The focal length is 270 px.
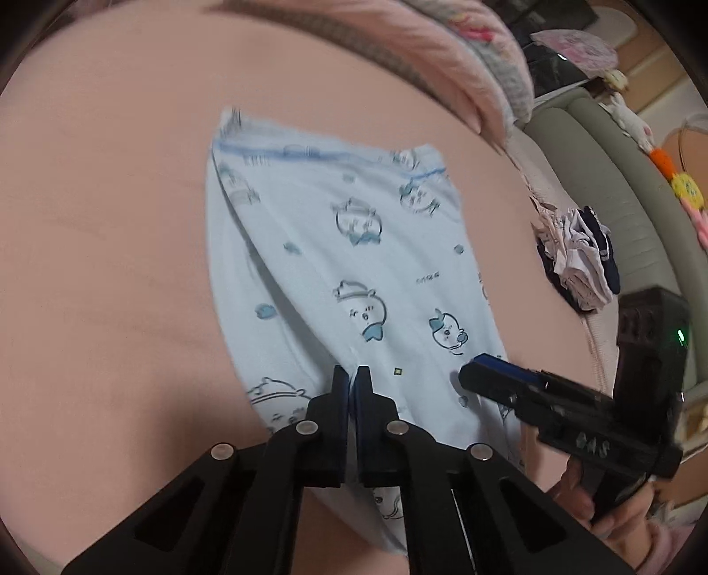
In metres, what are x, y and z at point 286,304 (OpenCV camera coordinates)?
(-0.034, 0.002, 0.148)

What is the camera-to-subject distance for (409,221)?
8.74 inches

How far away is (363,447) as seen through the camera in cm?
7.7

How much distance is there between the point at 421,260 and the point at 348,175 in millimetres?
94

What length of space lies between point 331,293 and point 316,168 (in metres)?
0.113

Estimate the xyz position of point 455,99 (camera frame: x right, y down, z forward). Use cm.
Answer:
(28.1, -53.0, 53.3)

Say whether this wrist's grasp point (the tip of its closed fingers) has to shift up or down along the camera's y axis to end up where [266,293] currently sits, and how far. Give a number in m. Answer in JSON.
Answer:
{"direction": "up", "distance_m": 0.039}

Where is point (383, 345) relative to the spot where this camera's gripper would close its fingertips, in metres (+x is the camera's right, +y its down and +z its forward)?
(0.022, -0.007, 0.034)

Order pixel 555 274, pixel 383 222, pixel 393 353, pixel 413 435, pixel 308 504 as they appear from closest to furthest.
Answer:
pixel 413 435, pixel 308 504, pixel 393 353, pixel 383 222, pixel 555 274

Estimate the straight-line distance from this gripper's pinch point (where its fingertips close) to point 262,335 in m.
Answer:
0.048

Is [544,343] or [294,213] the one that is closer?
[294,213]

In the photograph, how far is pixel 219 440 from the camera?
0.364ft

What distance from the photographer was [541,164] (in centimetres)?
81.4

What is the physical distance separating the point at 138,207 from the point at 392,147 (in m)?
0.287

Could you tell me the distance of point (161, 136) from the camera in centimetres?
15.1

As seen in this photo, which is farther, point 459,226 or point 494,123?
point 494,123

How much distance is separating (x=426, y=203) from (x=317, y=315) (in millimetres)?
169

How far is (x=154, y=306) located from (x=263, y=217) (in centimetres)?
8.5

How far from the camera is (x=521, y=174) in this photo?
695 mm

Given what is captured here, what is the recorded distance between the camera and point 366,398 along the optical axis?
0.104 m

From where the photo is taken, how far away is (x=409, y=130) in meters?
0.354

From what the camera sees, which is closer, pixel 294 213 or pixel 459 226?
pixel 294 213

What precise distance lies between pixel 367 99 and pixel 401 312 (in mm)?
355

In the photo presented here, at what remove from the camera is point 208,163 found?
0.537 feet

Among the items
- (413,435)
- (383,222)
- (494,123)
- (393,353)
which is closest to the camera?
(413,435)

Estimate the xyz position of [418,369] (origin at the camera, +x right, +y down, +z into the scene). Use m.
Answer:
(0.045, 0.044, 0.168)

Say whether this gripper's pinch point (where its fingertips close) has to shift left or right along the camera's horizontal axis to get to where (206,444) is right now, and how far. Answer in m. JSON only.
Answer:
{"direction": "left", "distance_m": 0.069}
